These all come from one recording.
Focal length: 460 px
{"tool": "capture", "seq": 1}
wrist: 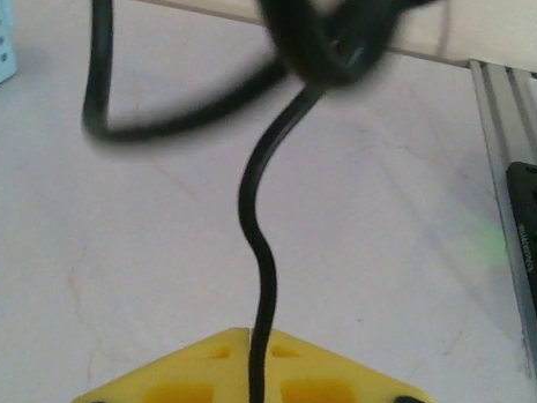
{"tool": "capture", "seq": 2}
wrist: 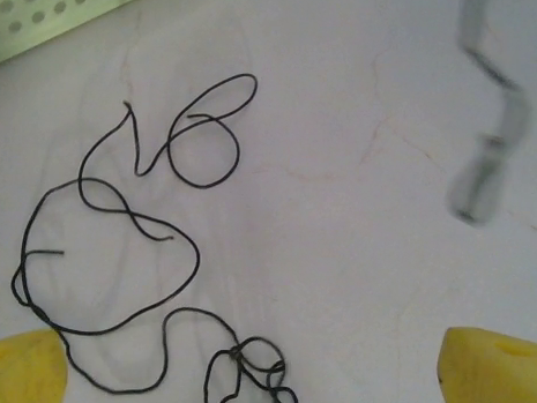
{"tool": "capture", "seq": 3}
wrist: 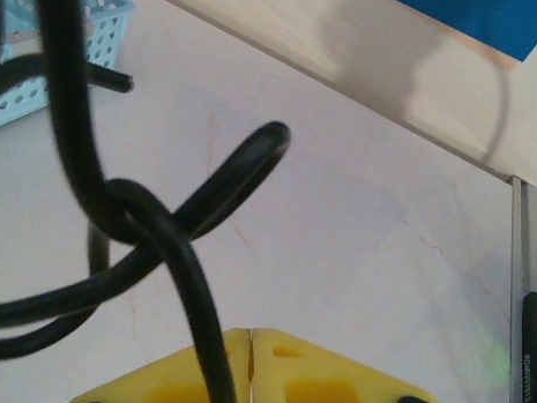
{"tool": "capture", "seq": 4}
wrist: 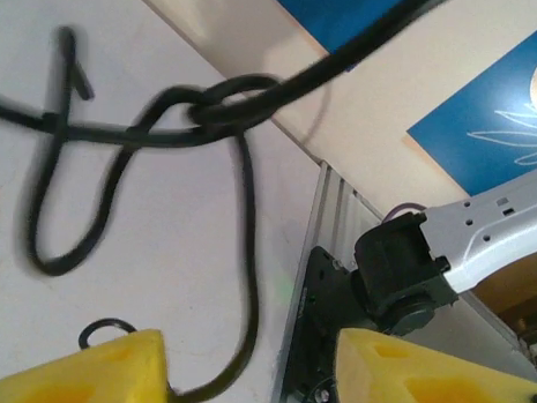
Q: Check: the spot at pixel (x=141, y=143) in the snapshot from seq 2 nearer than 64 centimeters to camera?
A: Yes.
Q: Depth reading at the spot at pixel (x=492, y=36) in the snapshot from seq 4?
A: 58.8 centimeters.
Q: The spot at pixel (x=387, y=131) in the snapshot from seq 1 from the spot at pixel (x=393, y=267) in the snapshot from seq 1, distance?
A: 15.9 centimeters.
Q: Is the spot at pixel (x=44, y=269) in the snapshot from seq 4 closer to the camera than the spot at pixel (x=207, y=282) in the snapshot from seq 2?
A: No.
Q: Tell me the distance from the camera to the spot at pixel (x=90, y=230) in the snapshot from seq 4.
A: 34.7 centimeters.
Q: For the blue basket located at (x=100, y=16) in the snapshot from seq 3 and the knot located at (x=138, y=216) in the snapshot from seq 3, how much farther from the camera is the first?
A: 31.7 centimeters.
